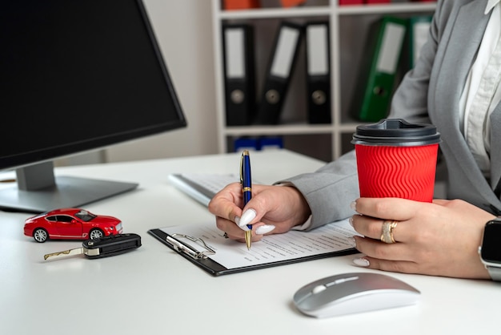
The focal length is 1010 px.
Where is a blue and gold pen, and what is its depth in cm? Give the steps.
Position in the image: (246, 189)
Opposite edges: (244, 150), (249, 248)
Size in the image = sqrt((249 - 244)**2 + (248 - 150)**2) = 98 px
Real size ~ 11.4 cm
Depth = focal length * real size / size in the image = 1010 * 11.4 / 98 = 117.5 cm
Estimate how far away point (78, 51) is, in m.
1.488
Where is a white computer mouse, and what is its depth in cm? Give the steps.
Position in the image: (354, 295)
Opposite edges: (293, 298), (416, 290)
Size in the image = sqrt((416 - 293)**2 + (298 - 290)**2) = 123 px
Real size ~ 11.7 cm
Depth = focal length * real size / size in the image = 1010 * 11.7 / 123 = 96.1 cm
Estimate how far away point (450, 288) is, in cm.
101.1
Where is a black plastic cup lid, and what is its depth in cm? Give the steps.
Position in the image: (396, 134)
Opposite edges: (354, 134), (439, 134)
Size in the image = 439 - 354 = 85 px
Real size ~ 8.7 cm
Depth = focal length * real size / size in the image = 1010 * 8.7 / 85 = 103.4 cm
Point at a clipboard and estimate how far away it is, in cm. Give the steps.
Position in the image: (260, 253)
Opposite edges: (150, 234), (356, 250)
Size in the image = sqrt((356 - 150)**2 + (250 - 234)**2) = 207 px
Real size ~ 23.8 cm
Depth = focal length * real size / size in the image = 1010 * 23.8 / 207 = 116.1 cm
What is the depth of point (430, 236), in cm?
103.2
